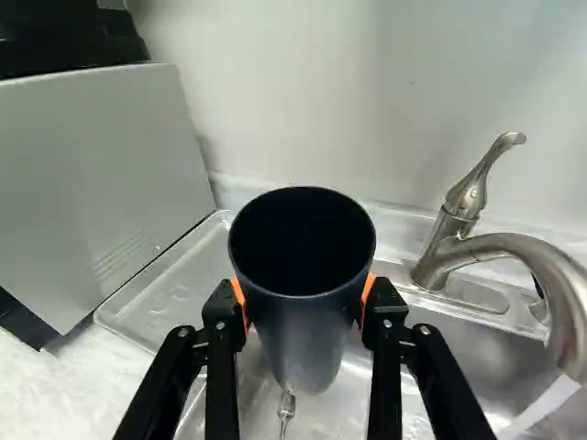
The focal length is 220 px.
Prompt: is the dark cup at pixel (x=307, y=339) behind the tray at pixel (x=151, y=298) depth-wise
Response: no

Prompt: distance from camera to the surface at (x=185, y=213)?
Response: 46.0 centimeters

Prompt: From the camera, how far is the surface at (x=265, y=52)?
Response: 37.1 centimeters

